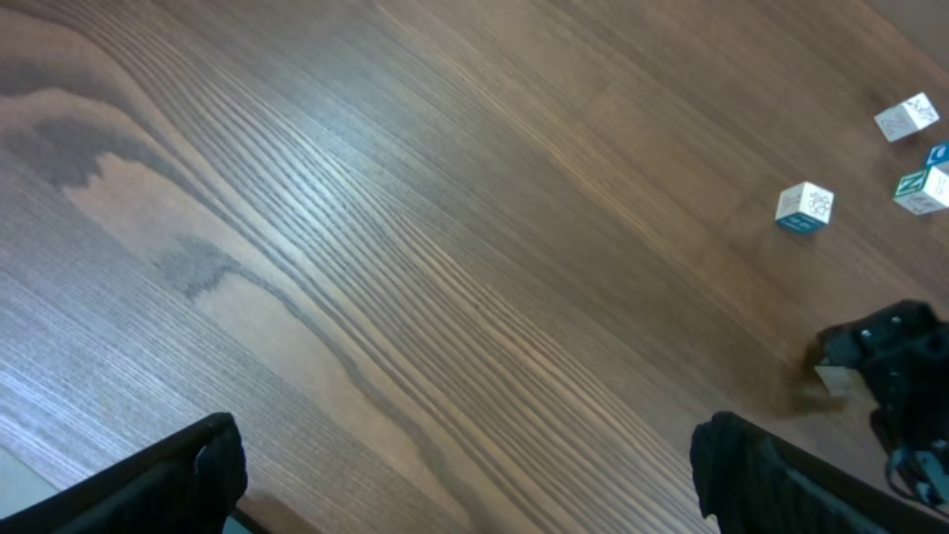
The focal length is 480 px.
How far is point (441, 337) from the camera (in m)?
0.375
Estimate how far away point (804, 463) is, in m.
0.069
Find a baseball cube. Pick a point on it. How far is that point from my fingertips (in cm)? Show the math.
Where the fingertips would meet: pixel (471, 438), depth ≈ 9.5 cm
Baseball cube: pixel (805, 202), depth ≈ 41.6 cm
Forward = object depth - fingertip depth = 41.6 - 9.5 = 32.1 cm
Right of the fingertips ≈ 28.8 cm
Down from the fingertips ≈ -9.1 cm
Distance = √(forward² + right² + down²) = √(32.1² + 28.8² + (-9.1)²) = 44.1 cm
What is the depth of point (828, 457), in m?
0.409
